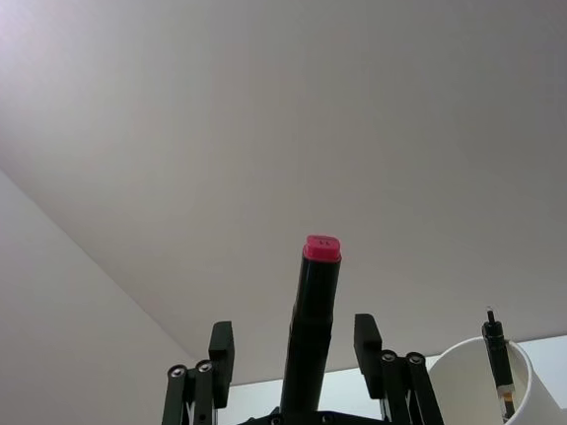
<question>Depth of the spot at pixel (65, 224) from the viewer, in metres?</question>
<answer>0.832 metres.</answer>
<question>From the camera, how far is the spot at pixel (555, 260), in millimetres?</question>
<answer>340 millimetres.</answer>
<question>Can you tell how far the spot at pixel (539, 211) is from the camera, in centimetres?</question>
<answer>32.1 centimetres.</answer>
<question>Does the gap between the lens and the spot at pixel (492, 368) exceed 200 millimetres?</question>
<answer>Yes.</answer>
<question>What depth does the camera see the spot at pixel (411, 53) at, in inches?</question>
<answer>11.7 inches.</answer>
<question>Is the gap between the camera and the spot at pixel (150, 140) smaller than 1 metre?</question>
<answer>Yes.</answer>
